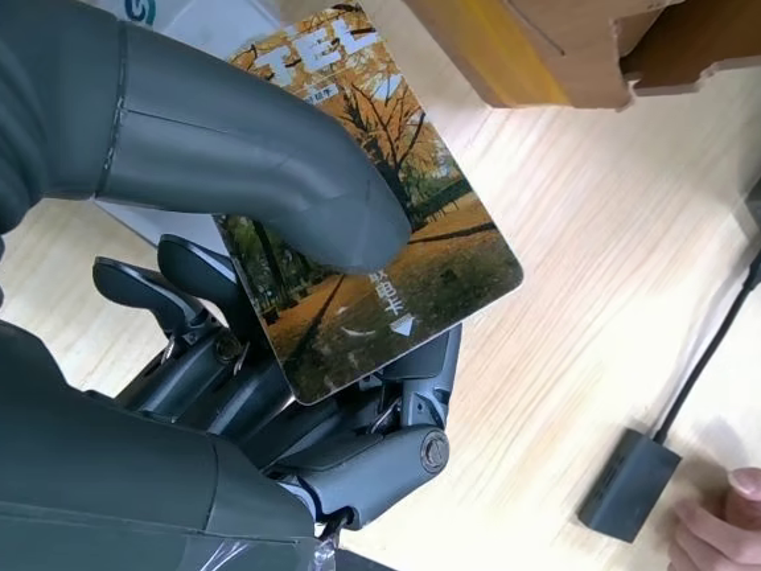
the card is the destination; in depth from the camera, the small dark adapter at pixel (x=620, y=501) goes closer
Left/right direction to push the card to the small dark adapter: right.
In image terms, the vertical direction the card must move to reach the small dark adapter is down.
